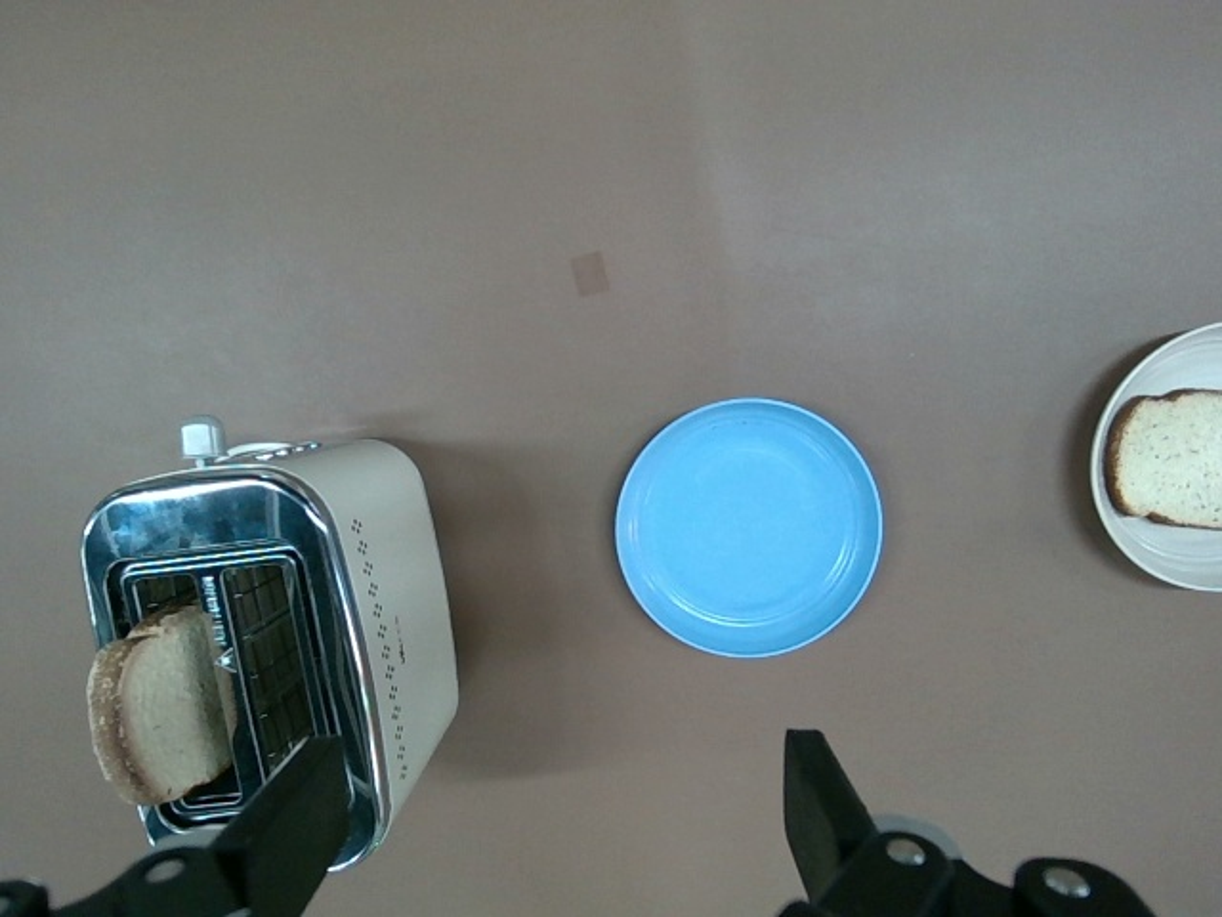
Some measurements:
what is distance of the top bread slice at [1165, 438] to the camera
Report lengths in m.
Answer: It's about 0.543 metres away.
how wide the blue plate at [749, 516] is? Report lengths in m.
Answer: Just about 0.199 metres.
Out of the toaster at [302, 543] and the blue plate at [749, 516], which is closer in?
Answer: The toaster is in front.
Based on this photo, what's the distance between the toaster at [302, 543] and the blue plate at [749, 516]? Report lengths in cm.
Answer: My estimate is 32.0 centimetres.
